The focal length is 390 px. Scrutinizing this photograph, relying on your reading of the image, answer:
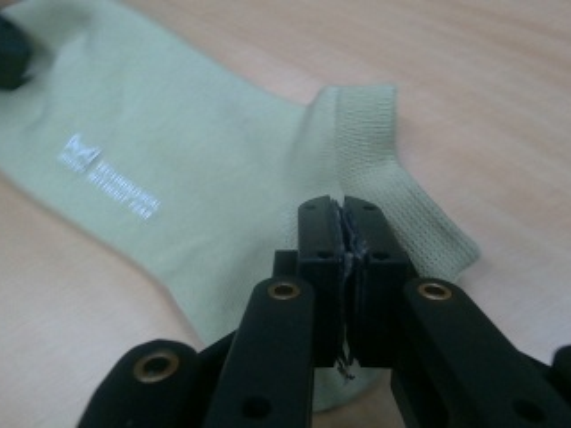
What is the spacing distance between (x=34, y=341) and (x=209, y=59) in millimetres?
110

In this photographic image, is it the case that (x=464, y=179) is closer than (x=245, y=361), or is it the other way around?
(x=245, y=361)

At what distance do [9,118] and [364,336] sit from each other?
0.472 ft

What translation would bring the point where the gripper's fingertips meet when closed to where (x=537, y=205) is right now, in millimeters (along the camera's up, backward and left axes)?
(11, -3, -65)

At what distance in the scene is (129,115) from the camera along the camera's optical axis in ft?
0.429

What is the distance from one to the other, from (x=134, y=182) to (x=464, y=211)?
0.327 feet

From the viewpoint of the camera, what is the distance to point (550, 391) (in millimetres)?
49

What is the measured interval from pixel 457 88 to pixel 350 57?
0.042 m

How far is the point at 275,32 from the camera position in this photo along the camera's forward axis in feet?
0.538

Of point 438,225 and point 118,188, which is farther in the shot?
point 118,188

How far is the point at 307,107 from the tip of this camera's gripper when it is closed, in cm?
4.4

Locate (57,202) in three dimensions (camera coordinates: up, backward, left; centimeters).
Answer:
(0.4, -12.3, 7.1)

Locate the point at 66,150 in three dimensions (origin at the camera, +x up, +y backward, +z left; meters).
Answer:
(0.020, -0.125, 0.070)

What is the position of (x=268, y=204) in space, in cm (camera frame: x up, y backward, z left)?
(0.3, -10.3, 0.4)

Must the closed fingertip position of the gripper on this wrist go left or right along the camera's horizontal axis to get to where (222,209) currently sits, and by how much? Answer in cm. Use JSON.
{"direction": "left", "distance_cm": 2.9}

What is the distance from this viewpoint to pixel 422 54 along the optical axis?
0.149 metres

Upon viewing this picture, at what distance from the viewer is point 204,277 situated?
9.7cm

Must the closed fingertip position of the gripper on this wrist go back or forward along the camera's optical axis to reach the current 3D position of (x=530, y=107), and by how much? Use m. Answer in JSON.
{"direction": "forward", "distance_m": 0.020}

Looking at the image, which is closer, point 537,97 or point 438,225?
point 438,225

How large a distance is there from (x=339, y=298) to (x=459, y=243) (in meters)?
0.036

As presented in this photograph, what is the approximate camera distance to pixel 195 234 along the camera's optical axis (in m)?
0.102

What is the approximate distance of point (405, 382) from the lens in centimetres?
7.1

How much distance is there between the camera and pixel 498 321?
10.1cm

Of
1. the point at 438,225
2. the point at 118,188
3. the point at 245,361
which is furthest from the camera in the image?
the point at 118,188

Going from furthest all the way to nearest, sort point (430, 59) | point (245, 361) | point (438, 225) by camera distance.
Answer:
point (430, 59) > point (438, 225) > point (245, 361)

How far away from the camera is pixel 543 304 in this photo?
0.102 metres

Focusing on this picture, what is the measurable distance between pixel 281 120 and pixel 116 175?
5.3 cm
